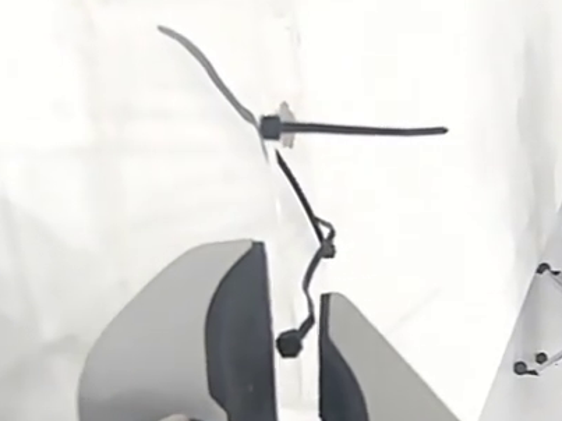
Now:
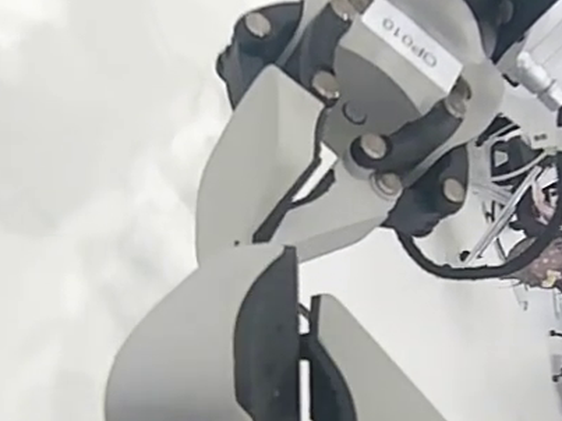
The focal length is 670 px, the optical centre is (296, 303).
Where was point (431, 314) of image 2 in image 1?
[496, 404]
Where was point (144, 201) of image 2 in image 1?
[415, 359]
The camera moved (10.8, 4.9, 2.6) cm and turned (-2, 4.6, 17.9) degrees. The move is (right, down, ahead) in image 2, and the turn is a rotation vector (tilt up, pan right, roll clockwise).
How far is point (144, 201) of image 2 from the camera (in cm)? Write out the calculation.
In image 1: (415, 359)
Lens distortion: small
Without the rotation = (415, 359) rotated by (2, -4.6, -17.9) degrees = (369, 305)
Shift in x = 369 - 144 = 225 px
Pixels from centre = 369 - 296 = 73 px
Depth = (focal length * move right - pixels from centre * move ahead) / shift = (670 * 10.8 - 73 * 2.6) / 225 = (7236 - 189.8) / 225 = 7046.2 / 225 = 31.3 cm
